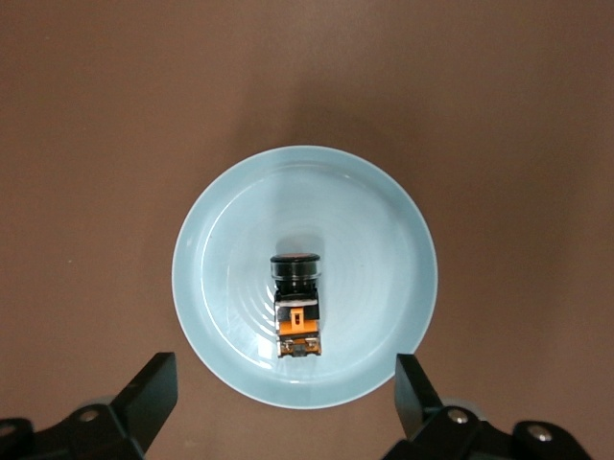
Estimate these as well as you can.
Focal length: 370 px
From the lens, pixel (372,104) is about twenty-seven centimetres away.
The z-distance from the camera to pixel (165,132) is twenty-seven centimetres.
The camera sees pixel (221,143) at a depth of twenty-seven centimetres.
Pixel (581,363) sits twenty-eight centimetres from the camera.
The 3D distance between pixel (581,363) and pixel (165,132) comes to thirty-six centimetres.
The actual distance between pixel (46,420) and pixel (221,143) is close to twenty-five centimetres.
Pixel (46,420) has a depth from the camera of twenty-eight centimetres.
